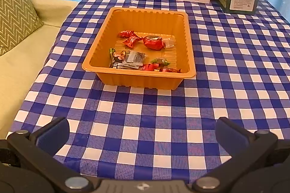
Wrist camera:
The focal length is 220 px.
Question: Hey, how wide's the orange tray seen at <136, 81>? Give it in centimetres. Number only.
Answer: 21.4

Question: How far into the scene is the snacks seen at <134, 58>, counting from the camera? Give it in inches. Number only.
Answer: 19.0

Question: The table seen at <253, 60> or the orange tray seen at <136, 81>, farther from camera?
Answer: table

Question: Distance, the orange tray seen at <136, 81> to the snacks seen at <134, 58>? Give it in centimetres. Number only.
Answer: 6.3

